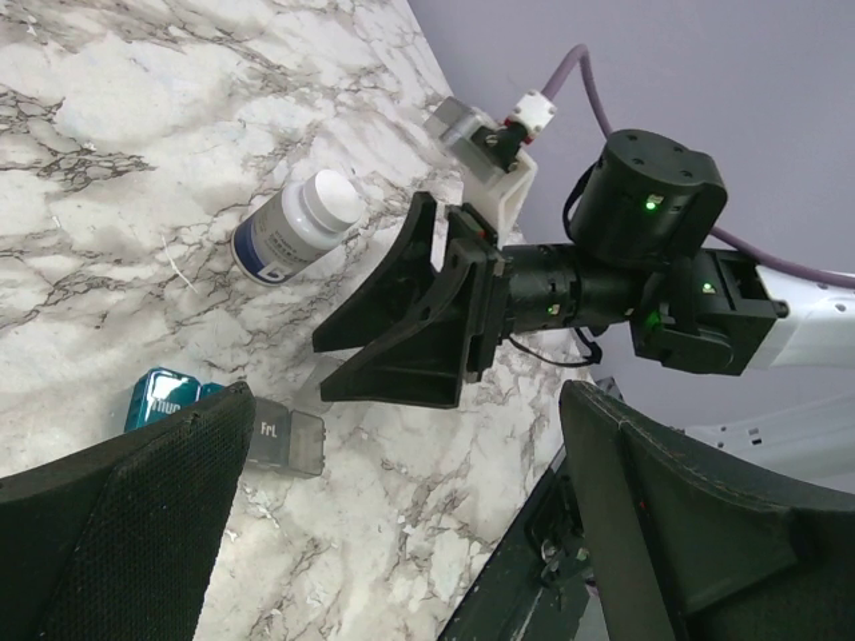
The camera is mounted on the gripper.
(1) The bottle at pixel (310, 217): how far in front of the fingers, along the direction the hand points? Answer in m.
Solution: About 0.179 meters
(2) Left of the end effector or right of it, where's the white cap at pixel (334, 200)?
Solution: Left
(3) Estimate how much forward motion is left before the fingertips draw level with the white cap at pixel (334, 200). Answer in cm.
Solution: About 18.8 centimeters
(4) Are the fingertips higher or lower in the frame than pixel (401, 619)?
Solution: Higher
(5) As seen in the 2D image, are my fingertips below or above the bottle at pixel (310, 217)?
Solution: Below
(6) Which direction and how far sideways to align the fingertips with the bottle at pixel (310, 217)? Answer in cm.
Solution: Left 6.6 centimeters
